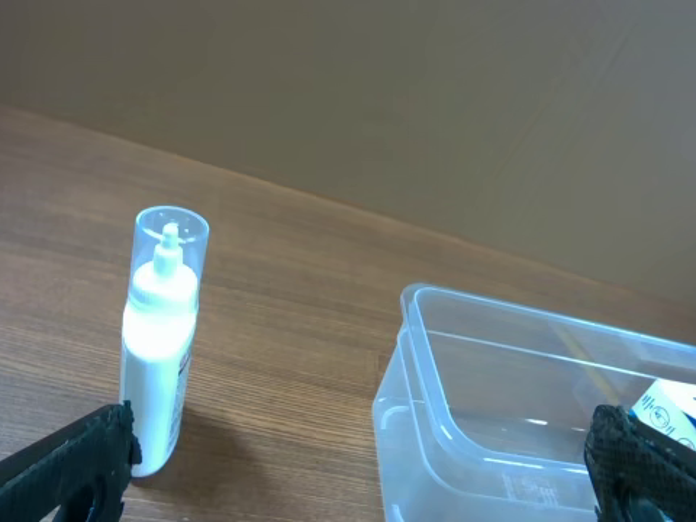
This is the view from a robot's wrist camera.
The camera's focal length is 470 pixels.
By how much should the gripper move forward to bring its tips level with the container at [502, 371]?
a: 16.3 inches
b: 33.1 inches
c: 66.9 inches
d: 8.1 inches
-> d: 8.1 inches
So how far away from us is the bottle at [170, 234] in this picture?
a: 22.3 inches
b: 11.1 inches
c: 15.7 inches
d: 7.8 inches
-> d: 7.8 inches
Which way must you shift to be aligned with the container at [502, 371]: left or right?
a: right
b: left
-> a: right
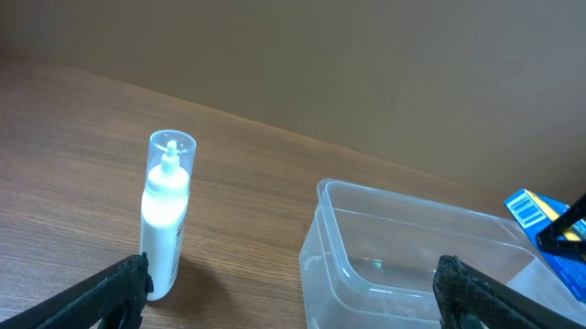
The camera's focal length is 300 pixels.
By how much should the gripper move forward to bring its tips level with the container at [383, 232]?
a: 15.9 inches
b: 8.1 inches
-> b: 8.1 inches
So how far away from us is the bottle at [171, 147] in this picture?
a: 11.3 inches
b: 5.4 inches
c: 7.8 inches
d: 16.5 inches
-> c: 7.8 inches
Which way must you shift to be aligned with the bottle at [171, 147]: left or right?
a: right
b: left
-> b: left
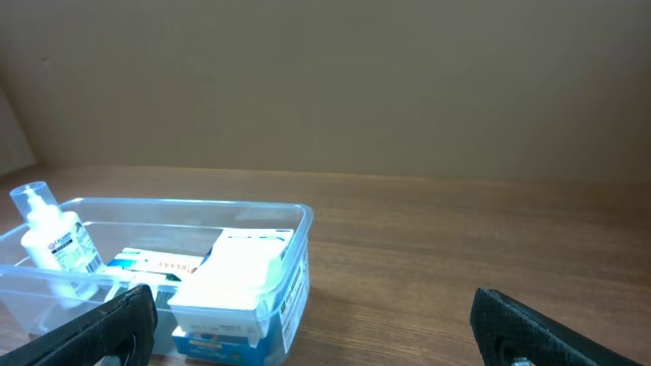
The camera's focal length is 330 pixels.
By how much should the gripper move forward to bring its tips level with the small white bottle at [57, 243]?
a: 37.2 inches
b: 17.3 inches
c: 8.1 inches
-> c: 8.1 inches
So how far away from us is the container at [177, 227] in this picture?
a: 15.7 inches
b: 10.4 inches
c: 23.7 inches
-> a: 15.7 inches
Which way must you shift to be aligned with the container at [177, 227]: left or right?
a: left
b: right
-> a: left
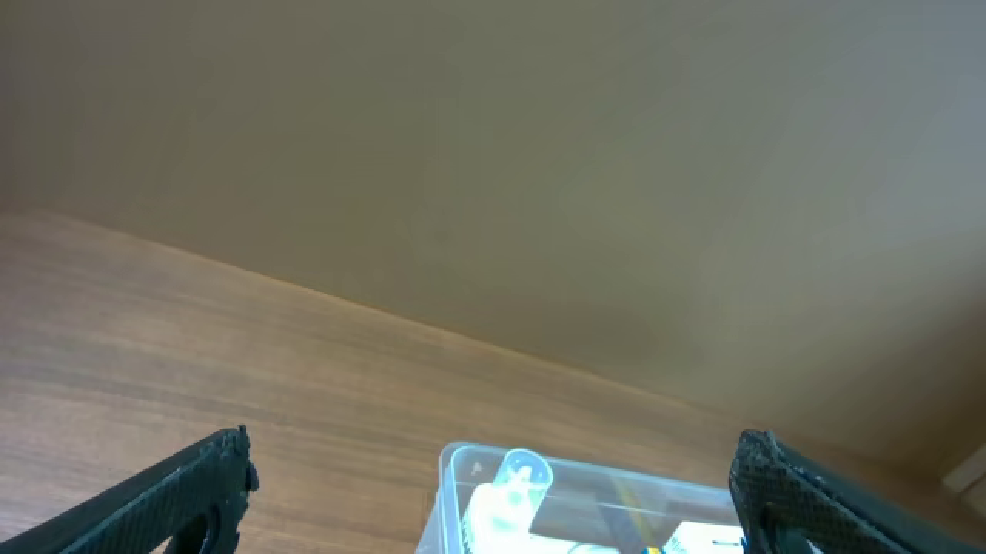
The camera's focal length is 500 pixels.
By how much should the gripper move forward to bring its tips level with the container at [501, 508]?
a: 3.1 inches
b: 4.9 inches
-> b: 4.9 inches
